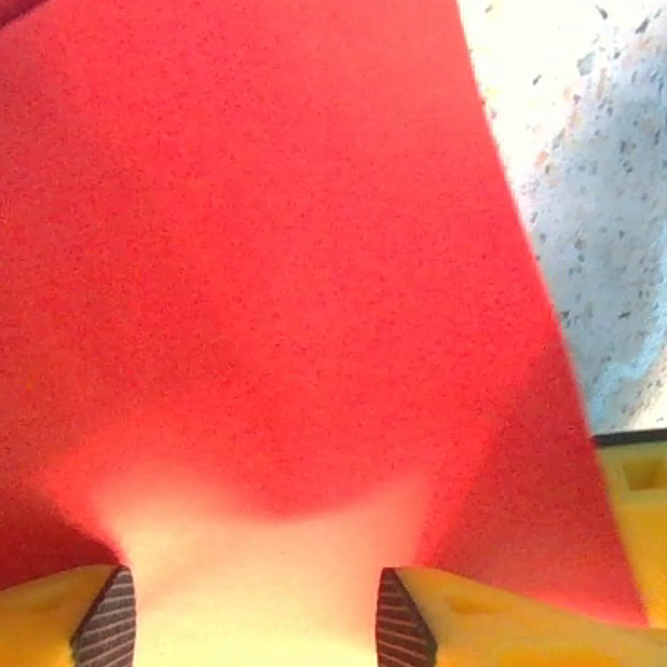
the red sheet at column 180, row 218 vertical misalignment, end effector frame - up 2 inches
